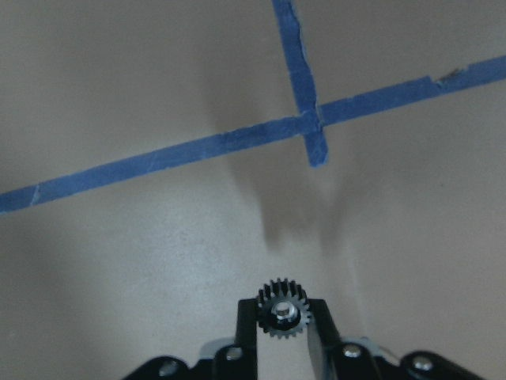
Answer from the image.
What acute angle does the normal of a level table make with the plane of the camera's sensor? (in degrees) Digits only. 72
